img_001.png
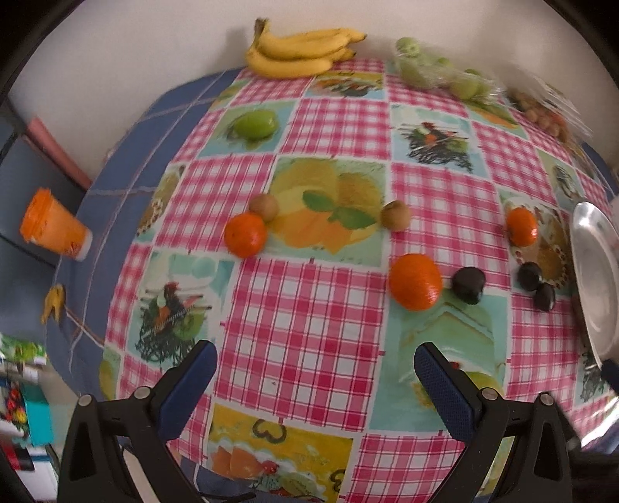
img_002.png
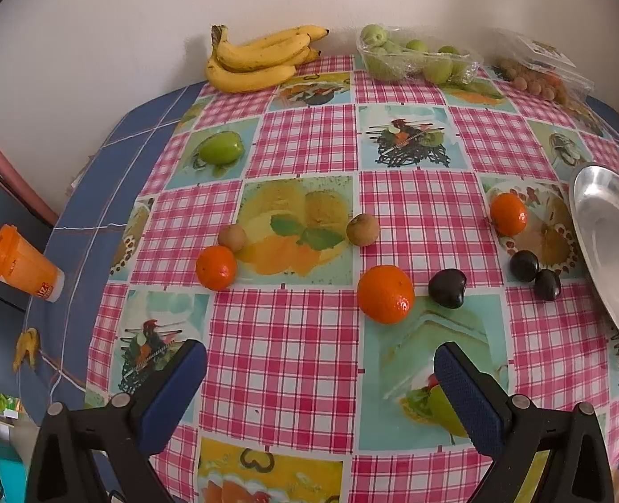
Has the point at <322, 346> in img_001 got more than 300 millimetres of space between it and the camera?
No
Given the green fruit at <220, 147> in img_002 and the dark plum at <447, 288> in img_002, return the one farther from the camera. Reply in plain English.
The green fruit, I'd say.
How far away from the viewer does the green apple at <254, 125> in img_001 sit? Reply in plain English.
I'd estimate 233 millimetres.
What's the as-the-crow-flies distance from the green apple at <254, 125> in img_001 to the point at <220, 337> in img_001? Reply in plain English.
Somewhere around 231 millimetres.
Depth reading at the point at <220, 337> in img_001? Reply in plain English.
181 millimetres or so.
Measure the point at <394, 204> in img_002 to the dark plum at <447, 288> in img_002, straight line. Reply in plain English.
About 96 millimetres, straight-line.
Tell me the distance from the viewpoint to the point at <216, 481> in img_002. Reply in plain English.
It's roughly 149 millimetres from the lens.
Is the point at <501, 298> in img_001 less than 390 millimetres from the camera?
Yes
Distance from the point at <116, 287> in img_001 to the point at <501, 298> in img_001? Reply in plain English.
Just about 409 millimetres.
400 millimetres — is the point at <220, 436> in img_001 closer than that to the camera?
Yes
